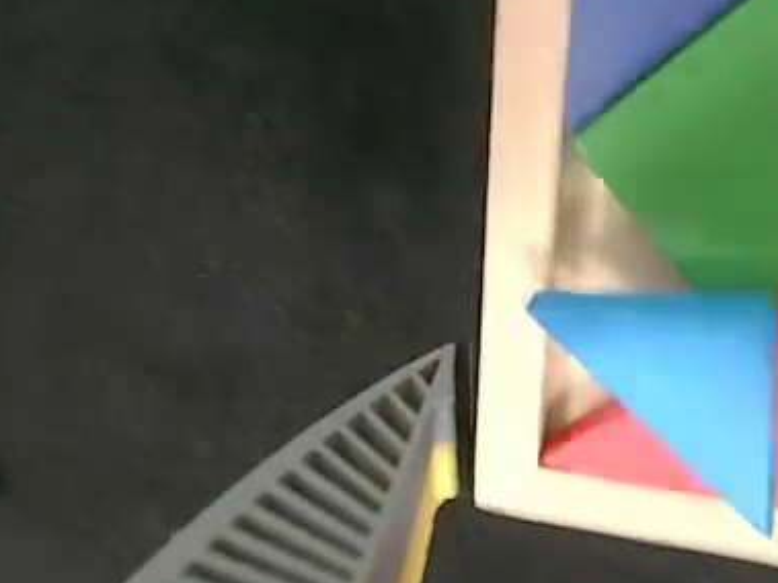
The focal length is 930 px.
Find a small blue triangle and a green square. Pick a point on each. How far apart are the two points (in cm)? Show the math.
Small blue triangle: pixel (686, 358), depth ≈ 12.0 cm
Green square: pixel (758, 157), depth ≈ 12.3 cm
Offset in the image plane ≈ 2.8 cm
Depth offset = 12.3 - 12.0 = 0.3 cm
Distance = √(offset in the image plane² + depth offset²) = √(2.8² + 0.3²) = 2.8 cm
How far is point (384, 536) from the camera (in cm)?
9.4
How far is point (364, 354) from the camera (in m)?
0.15
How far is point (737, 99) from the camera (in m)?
0.12
